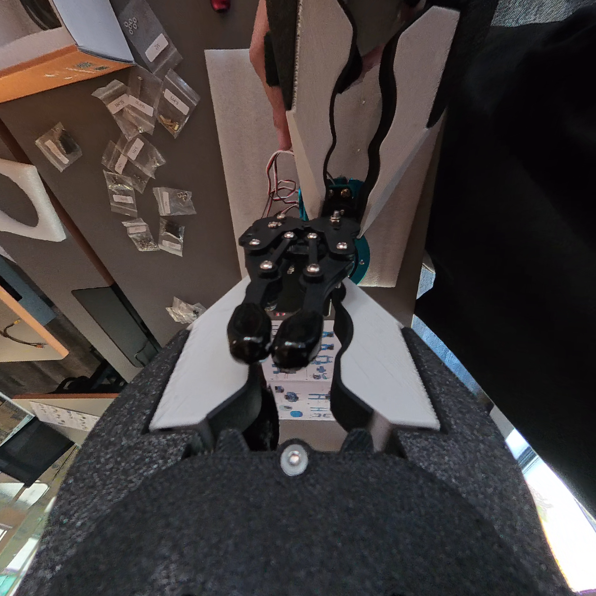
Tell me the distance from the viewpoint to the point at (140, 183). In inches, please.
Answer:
~14.8 in
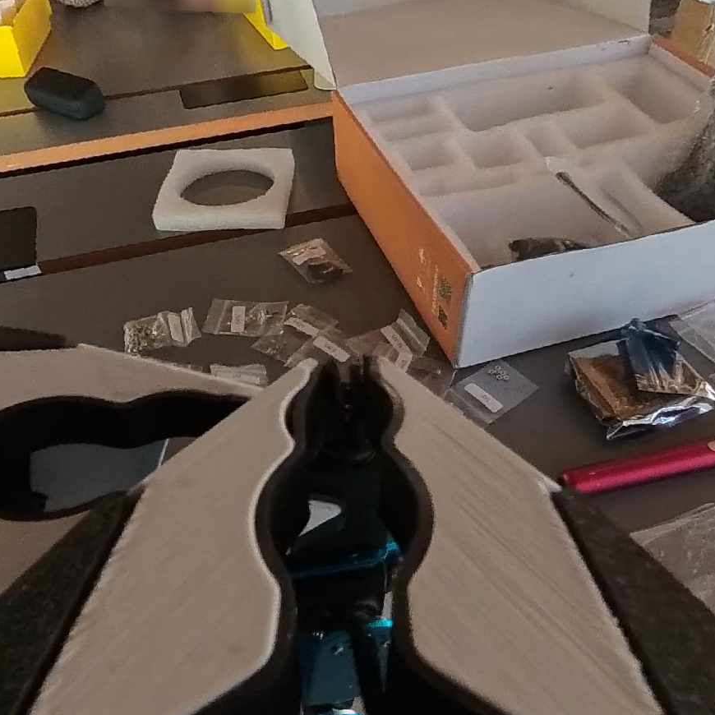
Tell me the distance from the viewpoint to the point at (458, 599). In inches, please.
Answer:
~3.0 in
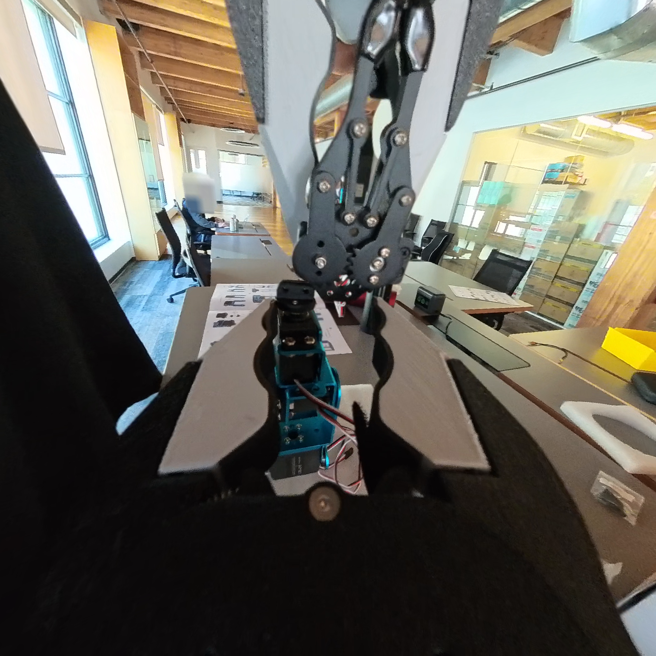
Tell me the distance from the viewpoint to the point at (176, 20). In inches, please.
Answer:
~145.8 in
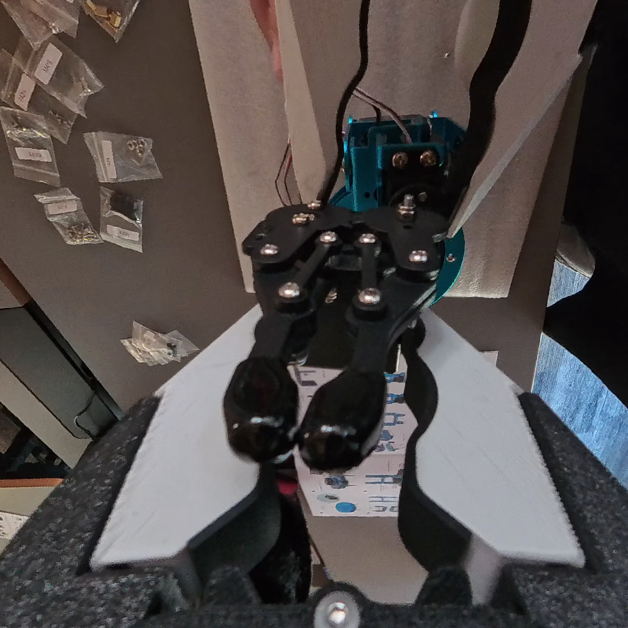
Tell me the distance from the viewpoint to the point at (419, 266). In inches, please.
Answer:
~3.8 in
